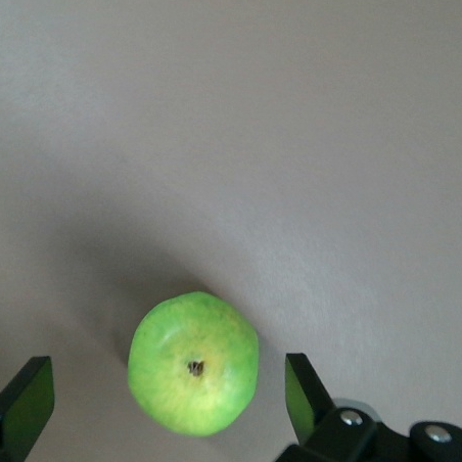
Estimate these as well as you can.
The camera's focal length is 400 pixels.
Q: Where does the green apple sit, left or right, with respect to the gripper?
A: Easy: right.
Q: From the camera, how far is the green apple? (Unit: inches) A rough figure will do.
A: It's about 8 in away.
